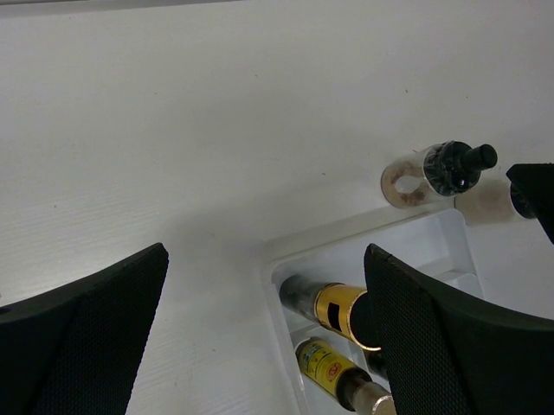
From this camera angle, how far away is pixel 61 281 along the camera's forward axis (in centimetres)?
33.9

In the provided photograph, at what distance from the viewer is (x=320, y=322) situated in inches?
11.53

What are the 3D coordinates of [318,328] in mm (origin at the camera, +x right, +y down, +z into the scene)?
(49, 138, 399)

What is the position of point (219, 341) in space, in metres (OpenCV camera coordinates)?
(-0.063, 0.144, 0.374)

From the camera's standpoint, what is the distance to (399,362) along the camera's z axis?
10.1cm

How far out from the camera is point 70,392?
82 mm

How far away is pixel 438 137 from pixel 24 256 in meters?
0.532

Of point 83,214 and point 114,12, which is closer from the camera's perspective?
point 83,214

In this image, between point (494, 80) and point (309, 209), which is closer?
point (309, 209)

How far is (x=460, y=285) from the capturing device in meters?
0.455

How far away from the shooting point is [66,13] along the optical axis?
372 mm

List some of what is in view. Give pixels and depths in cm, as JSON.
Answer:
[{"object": "yellow bottles", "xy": [333, 367], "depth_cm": 31.5}, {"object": "jar", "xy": [426, 173], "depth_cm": 37.3}]

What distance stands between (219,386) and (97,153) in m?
0.284

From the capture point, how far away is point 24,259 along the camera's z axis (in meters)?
0.332

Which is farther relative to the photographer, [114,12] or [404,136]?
[404,136]

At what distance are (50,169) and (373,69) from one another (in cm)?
42.2

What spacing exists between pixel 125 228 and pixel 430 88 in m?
0.459

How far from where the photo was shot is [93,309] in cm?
9.1
